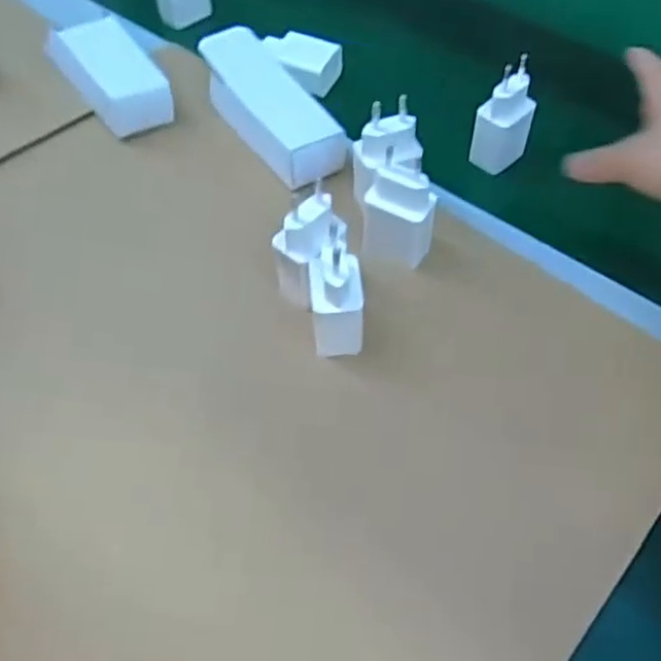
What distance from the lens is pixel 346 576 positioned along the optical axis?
46.4 cm

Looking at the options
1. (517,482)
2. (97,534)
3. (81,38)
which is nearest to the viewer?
(97,534)

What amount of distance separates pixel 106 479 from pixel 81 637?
8.6 cm

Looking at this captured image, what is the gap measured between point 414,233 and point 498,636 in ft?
0.870

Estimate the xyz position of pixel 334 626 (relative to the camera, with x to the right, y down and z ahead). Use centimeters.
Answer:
(0.3, 19.2, 45.5)

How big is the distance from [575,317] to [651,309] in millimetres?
47

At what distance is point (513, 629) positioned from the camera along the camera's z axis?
442 millimetres

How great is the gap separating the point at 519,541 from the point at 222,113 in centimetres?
36.3

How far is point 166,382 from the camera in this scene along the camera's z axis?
0.446 meters

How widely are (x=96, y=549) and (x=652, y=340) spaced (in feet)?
1.158

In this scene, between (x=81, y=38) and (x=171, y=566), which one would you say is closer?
(x=171, y=566)

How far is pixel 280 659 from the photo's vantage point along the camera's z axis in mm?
443

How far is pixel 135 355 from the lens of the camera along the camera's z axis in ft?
1.438

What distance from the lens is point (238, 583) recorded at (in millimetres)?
448

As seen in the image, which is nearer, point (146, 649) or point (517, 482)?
point (146, 649)

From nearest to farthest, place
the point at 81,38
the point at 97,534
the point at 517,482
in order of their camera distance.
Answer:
the point at 97,534, the point at 517,482, the point at 81,38

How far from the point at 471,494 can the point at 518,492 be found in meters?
0.032

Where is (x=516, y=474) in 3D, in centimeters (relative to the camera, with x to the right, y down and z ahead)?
(12.6, 9.7, 46.3)

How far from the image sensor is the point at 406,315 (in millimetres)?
482

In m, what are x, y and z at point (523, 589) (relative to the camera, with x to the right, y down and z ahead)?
(0.126, 0.169, 0.446)

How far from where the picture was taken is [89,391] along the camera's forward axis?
42.2 cm

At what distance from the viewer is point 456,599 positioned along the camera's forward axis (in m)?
0.457

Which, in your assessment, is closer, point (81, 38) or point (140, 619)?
point (140, 619)
